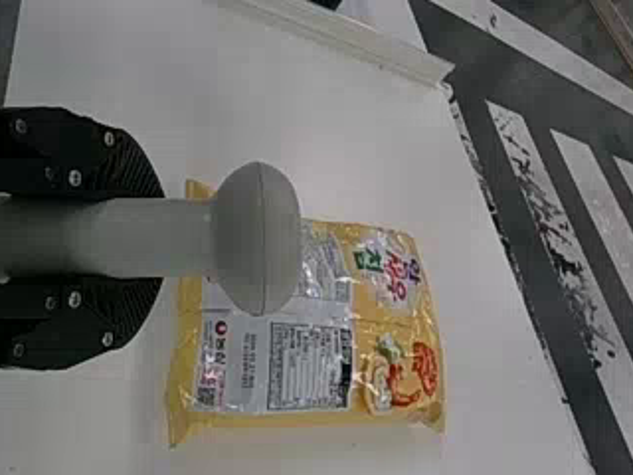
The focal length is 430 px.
Determine whether pixel (327, 276) or pixel (600, 175) is closer to the camera.
Answer: Pixel (327, 276).
Is pixel (596, 311) more in the foreground than pixel (311, 133)?
Answer: no
Which has more distance from the camera: pixel (554, 173) or pixel (382, 22)?
Answer: That would be pixel (554, 173).
Report the depth value at pixel (594, 163).
Answer: Somewhere near 11 feet.
Judging from the image, how far is pixel (382, 22) from pixel (594, 163)?
Answer: ~11 feet
distance from pixel (311, 133) to pixel (600, 175)?
Answer: It's about 12 feet.
